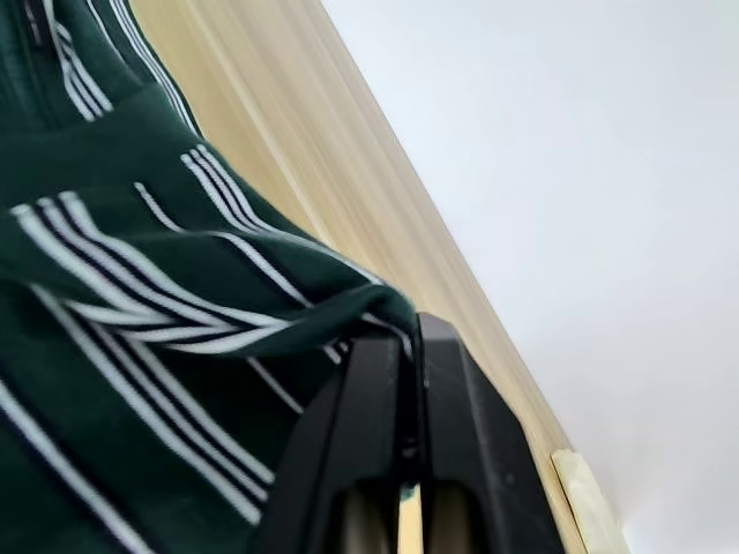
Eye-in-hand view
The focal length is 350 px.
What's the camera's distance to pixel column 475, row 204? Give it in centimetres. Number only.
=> 53.3
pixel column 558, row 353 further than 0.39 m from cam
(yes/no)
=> yes
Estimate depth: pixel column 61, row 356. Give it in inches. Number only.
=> 4.4
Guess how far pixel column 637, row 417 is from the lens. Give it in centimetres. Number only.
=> 52.6
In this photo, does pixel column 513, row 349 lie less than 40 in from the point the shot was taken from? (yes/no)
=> yes
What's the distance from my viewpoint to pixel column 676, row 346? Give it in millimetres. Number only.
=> 485
